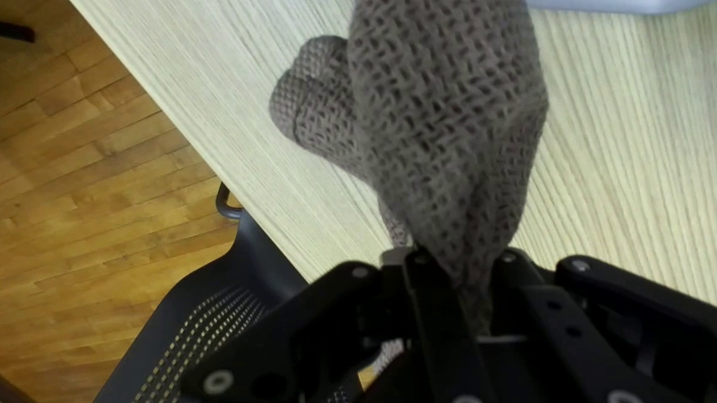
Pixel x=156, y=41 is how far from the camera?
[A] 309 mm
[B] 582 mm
[A]
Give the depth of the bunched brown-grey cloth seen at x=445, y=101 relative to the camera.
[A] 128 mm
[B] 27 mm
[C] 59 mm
[A]
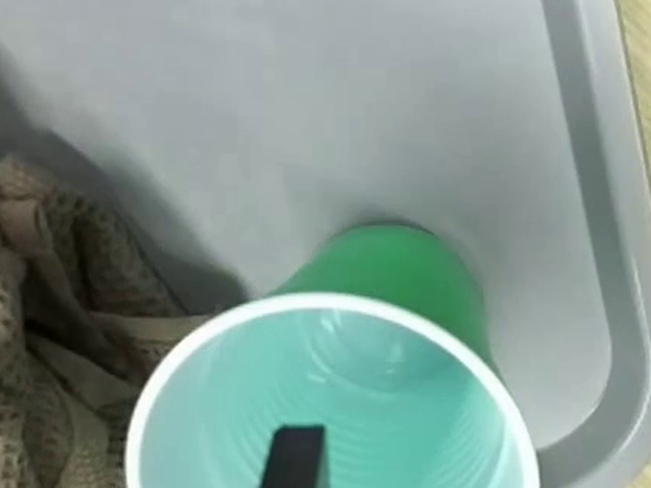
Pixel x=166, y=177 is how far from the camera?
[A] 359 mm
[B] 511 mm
[A]
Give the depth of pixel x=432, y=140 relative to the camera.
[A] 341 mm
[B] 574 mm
[A]
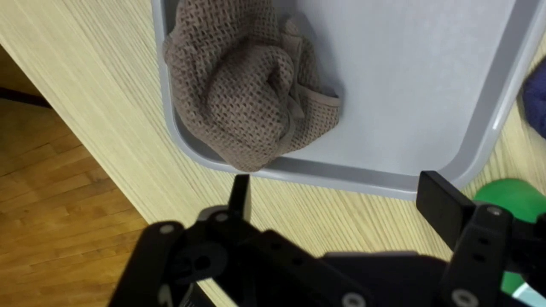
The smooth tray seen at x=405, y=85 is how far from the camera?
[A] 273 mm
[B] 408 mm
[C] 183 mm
[A]
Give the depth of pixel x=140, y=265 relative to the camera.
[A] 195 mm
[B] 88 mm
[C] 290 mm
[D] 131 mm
[B]
